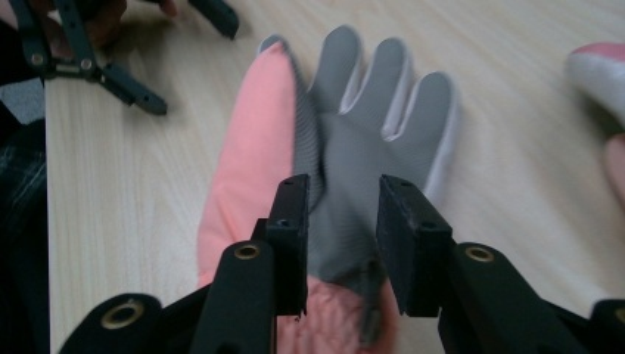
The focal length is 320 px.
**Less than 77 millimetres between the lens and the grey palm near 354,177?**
No

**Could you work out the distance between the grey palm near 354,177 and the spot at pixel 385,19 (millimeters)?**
Roughly 138 millimetres

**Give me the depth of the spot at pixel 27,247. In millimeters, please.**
Roughly 264 millimetres

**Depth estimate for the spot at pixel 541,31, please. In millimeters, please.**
Roughly 196 millimetres

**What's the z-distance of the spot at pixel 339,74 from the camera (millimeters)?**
Roughly 191 millimetres

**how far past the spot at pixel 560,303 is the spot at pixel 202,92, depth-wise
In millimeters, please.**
Roughly 95 millimetres

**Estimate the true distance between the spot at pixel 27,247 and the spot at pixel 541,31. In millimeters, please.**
Roughly 411 millimetres

